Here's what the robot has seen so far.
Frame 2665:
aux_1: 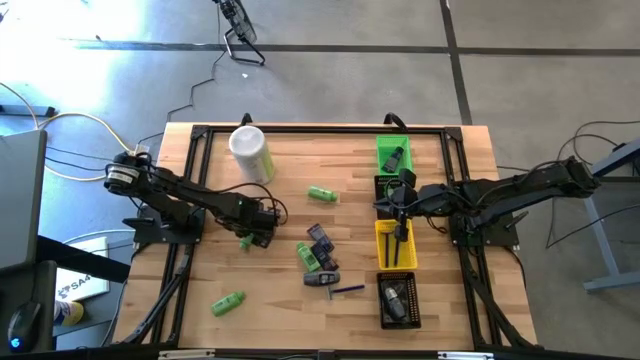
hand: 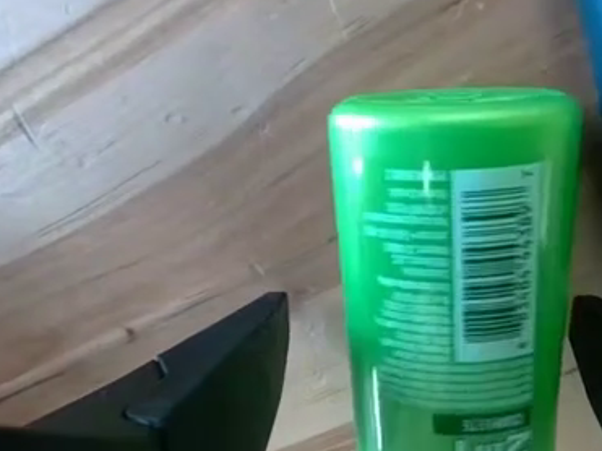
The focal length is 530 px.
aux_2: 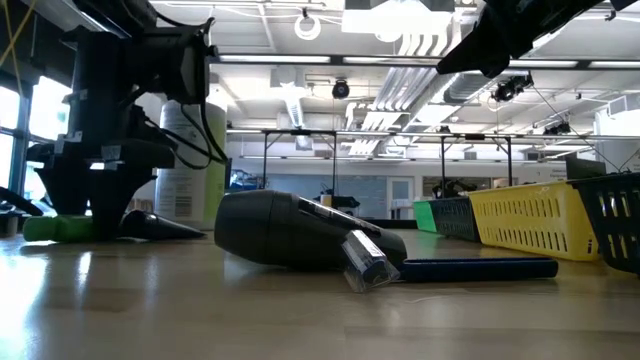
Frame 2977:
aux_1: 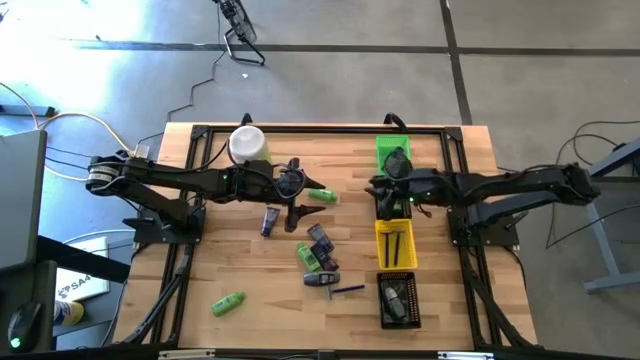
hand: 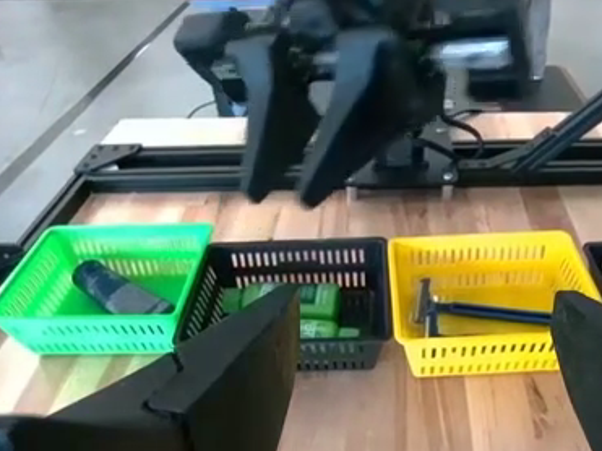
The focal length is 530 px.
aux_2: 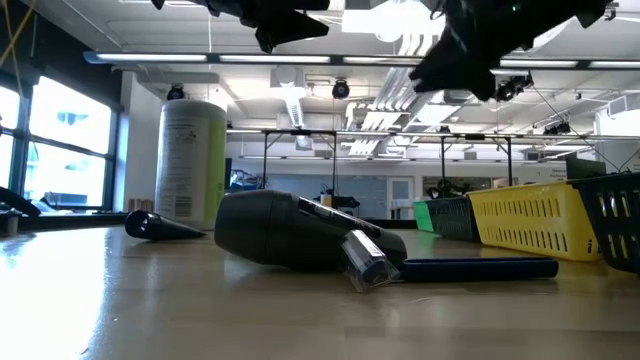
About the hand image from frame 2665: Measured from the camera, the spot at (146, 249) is 4.3 in away.
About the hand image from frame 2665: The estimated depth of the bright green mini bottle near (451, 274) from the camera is 2.8 in.
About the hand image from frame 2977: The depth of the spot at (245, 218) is 23.0 in.
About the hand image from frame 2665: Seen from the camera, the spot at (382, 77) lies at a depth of 3.5 in.
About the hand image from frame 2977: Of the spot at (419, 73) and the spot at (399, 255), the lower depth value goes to the spot at (419, 73).
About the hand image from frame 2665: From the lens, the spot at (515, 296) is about 2.8 in away.
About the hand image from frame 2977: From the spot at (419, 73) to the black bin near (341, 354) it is 9.0 in.
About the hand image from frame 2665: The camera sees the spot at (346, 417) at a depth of 4.6 in.
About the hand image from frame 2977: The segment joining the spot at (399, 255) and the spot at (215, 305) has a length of 6.2 in.
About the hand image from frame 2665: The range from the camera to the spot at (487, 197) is 2.6 in.
